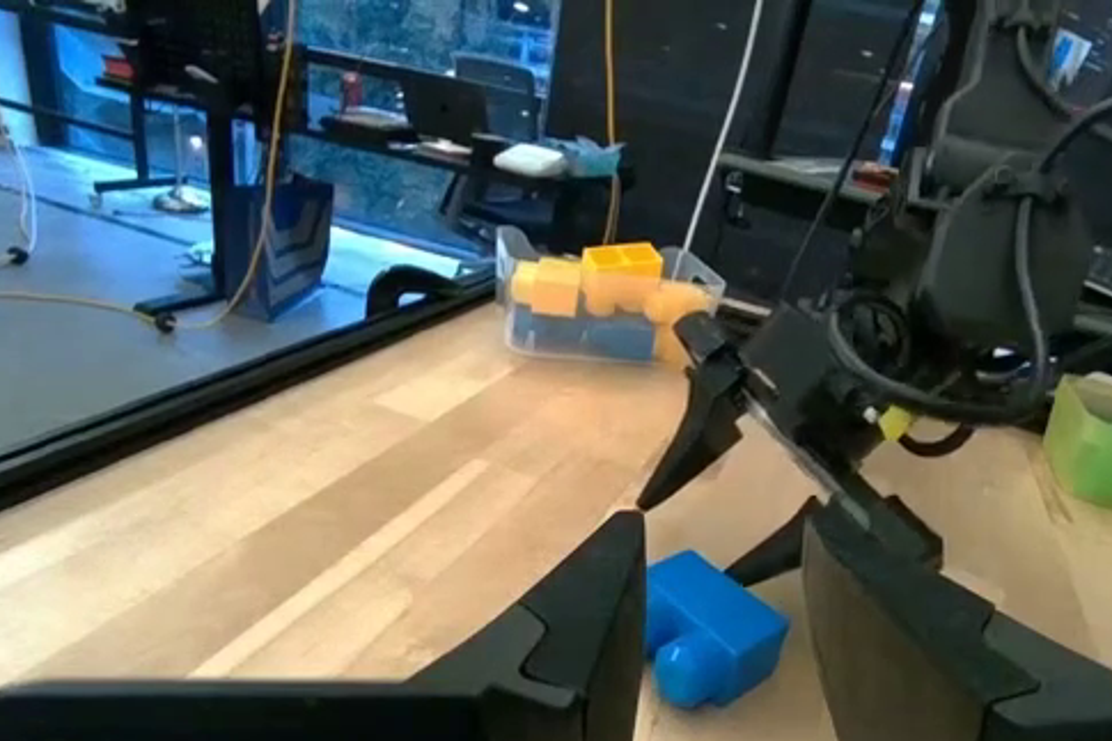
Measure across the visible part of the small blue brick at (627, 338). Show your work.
Real size ≈ 6.1 cm
Opposite edges: (588, 338), (654, 338)
Size in the image = 654 - 588 = 66 px
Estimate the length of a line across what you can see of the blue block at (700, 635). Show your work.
Real size ≈ 5.9 cm
Opposite edges: (661, 690), (737, 584)
Size in the image = sqrt((737 - 661)^2 + (690 - 584)^2) = 130 px
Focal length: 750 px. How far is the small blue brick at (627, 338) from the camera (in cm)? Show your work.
Distance = focal length * real size / size in the image = 750 * 6.1 / 66 = 69.3 cm
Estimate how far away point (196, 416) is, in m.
0.442
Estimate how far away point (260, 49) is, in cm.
207.9
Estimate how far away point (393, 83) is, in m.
2.471
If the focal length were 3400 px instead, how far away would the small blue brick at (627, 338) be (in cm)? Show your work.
Distance = focal length * real size / size in the image = 3400 * 6.1 / 66 = 314.2 cm
